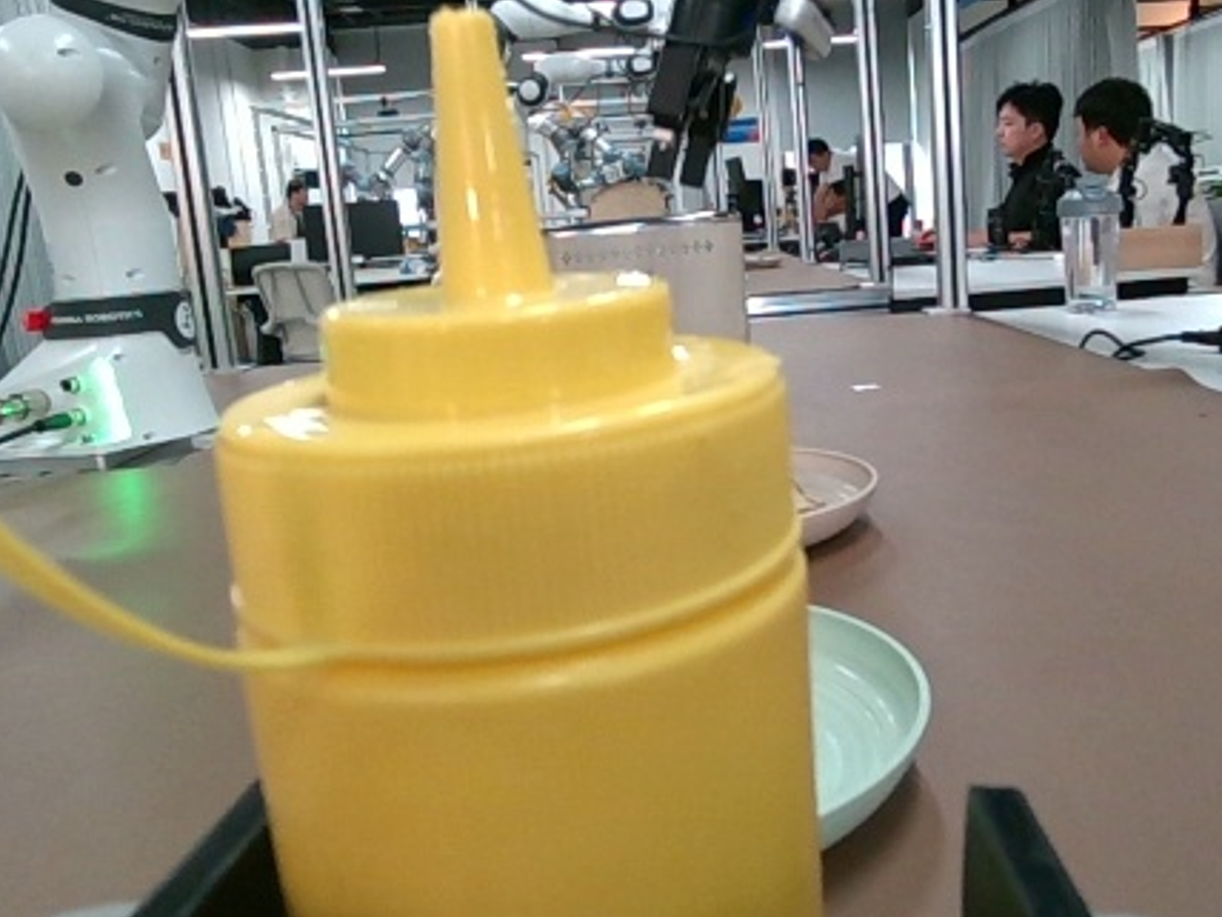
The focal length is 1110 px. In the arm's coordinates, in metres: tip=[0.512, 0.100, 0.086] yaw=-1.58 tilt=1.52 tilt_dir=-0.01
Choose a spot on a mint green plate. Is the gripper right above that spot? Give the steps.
Mint green plate: pixel (875, 721)
Going straight down, the gripper lands: below the picture
Gap right in the picture: about 0.056 m
Gap up in the picture: about 0.189 m
Picture right, in the arm's axes = (cos(yaw), sin(yaw)) = (cos(-1.58), sin(-1.58)) = (-0.009, -1.000)
Picture up, in the arm's axes = (-sin(yaw), cos(yaw)) = (1.000, -0.009)
Move = gap right * picture right + gap up * picture up = 0.056 * (-0.009, -1.000) + 0.189 * (1.000, -0.009) = (0.188, -0.058) m
Target = tip + move = (0.512, 0.100) + (0.188, -0.058) = (0.700, 0.042) m
Distance to move = sqrt(0.188^2 + (-0.058)^2) = 0.197 m
Lined up (within 0.02 m)? 0.197 >= 0.02, so no
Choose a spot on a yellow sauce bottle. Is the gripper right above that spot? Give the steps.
Yellow sauce bottle: pixel (518, 721)
Going straight down, the gripper lands: below the picture
Gap right in the picture: about -0.003 m
Gap up in the picture: about -0.061 m (as if seen from straight overhead; perspective puts the point's pixel above the landing spot)
Picture right, in the arm's axes = (cos(yaw), sin(yaw)) = (cos(-1.58), sin(-1.58)) = (-0.009, -1.000)
Picture up, in the arm's axes = (-sin(yaw), cos(yaw)) = (1.000, -0.009)
Move = gap right * picture right + gap up * picture up = -0.003 * (-0.009, -1.000) + (-0.061) * (1.000, -0.009) = (-0.061, 0.004) m
Target = tip + move = (0.512, 0.100) + (-0.061, 0.004) = (0.451, 0.104) m
Distance to move = sqrt((-0.061)^2 + 0.004^2) = 0.061 m
Lined up (within 0.02 m)? 0.061 >= 0.02, so no
